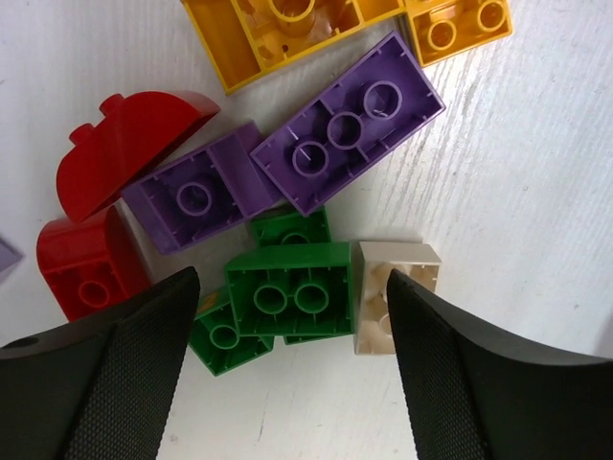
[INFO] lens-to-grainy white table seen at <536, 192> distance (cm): 16
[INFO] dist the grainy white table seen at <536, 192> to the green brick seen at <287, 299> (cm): 12
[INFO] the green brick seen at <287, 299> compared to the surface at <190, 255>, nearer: green brick seen at <287, 299>
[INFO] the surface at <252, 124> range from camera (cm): 14
